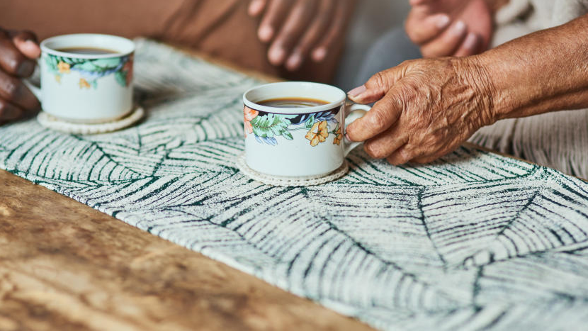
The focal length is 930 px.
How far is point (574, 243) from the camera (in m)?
0.707
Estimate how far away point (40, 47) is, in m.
0.914
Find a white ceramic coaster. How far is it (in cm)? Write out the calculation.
Location: (289, 180)
Endpoints: (239, 170), (344, 174)
Size in the image = √((344 − 239)² + (174 − 170)²) = 105 px
Actual size ≈ 8.9 cm
Depth = focal length × actual size ÷ size in the image = 930 × 8.9 ÷ 105 = 78.8 cm
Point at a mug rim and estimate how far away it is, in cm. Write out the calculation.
Location: (295, 109)
Endpoints: (244, 100), (346, 98)
Size in the image = √((346 − 244)² + (100 − 98)²) = 102 px
Actual size ≈ 8.5 cm
Depth = focal length × actual size ÷ size in the image = 930 × 8.5 ÷ 102 = 77.5 cm
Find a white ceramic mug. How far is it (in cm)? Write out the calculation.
Location: (297, 130)
Endpoints: (245, 134), (368, 108)
Size in the image = √((368 − 245)² + (134 − 108)²) = 126 px
Actual size ≈ 10.6 cm
Depth = focal length × actual size ÷ size in the image = 930 × 10.6 ÷ 126 = 78.2 cm
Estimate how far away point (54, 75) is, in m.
0.894
